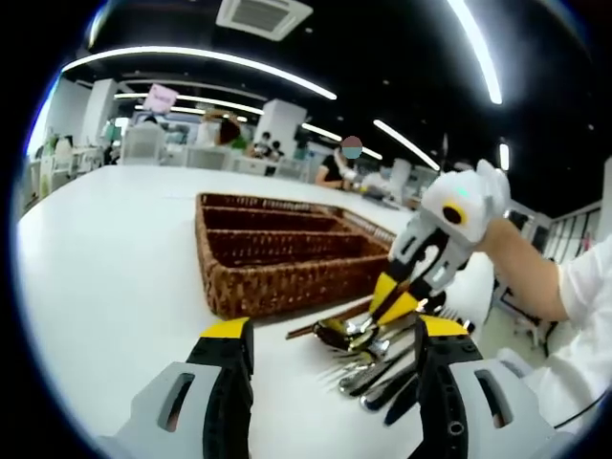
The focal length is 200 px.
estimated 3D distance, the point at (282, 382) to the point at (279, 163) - 2935 mm
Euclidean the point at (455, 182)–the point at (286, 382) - 215 mm
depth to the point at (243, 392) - 62 mm
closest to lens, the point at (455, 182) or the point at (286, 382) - the point at (286, 382)
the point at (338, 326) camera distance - 153 mm
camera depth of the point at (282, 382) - 112 mm
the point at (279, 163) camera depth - 2744 mm
